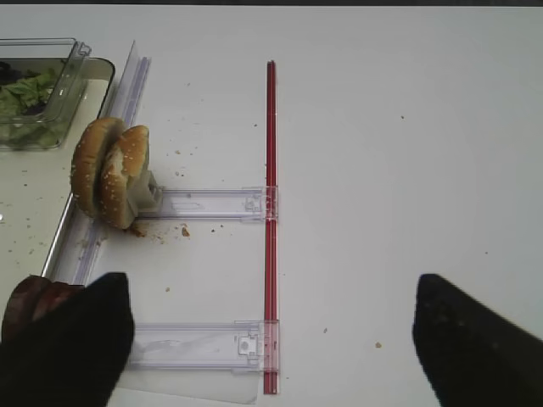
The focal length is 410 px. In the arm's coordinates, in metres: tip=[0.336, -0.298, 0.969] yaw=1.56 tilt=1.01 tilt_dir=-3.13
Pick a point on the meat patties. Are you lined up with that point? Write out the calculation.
Meat patties: pixel (33, 301)
Spot straight below the gripper: below the image
Gap right in the image ≈ -0.162 m
Gap up in the image ≈ 0.059 m
Image right, in the arm's axes = (cos(yaw), sin(yaw)) = (cos(1.56), sin(1.56)) = (0.011, 1.000)
Image up, in the arm's axes = (-sin(yaw), cos(yaw)) = (-1.000, 0.011)
Move = gap right × image right + gap up × image up = -0.162 × (0.011, 1.000) + 0.059 × (-1.000, 0.011) = (-0.061, -0.161) m
New position = tip + move = (0.336, -0.298) + (-0.061, -0.161) = (0.275, -0.459) m
Distance to move = √((-0.061)² + (-0.161)²) = 0.172 m
Lined up (within 0.02 m)? 0.172 ≥ 0.02, so no
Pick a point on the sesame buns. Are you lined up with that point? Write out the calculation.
Sesame buns: pixel (111, 174)
Spot straight below the gripper: below the image
Gap right in the image ≈ -0.133 m
Gap up in the image ≈ 0.162 m
Image right, in the arm's axes = (cos(yaw), sin(yaw)) = (cos(1.56), sin(1.56)) = (0.011, 1.000)
Image up, in the arm's axes = (-sin(yaw), cos(yaw)) = (-1.000, 0.011)
Move = gap right × image right + gap up × image up = -0.133 × (0.011, 1.000) + 0.162 × (-1.000, 0.011) = (-0.163, -0.131) m
New position = tip + move = (0.336, -0.298) + (-0.163, -0.131) = (0.173, -0.429) m
Distance to move = √((-0.163)² + (-0.131)²) = 0.209 m
Lined up (within 0.02 m)? 0.209 ≥ 0.02, so no
